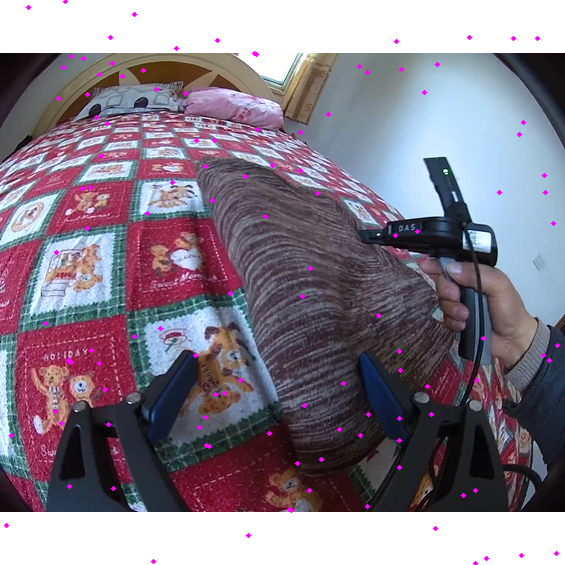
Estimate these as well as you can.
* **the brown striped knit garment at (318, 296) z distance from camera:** 0.12 m
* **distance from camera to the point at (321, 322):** 0.11 m
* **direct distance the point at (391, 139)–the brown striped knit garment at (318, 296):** 1.91 m
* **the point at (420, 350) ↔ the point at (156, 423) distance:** 0.19 m
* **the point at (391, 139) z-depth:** 1.24 m
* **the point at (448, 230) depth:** 0.14 m
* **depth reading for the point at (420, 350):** 0.15 m
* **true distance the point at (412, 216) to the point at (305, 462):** 1.70 m
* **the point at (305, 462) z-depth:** 0.09 m
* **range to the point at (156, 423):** 0.06 m
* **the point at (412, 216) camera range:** 1.30 m
